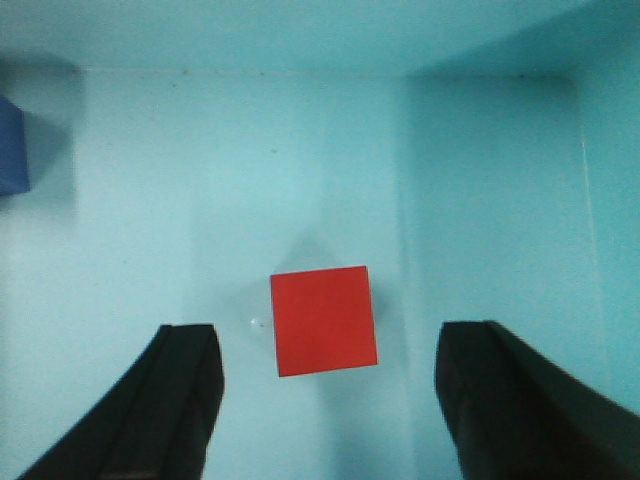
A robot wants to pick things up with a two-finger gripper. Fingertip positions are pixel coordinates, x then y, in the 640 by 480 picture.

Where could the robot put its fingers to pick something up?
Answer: [[241, 321], [383, 305]]

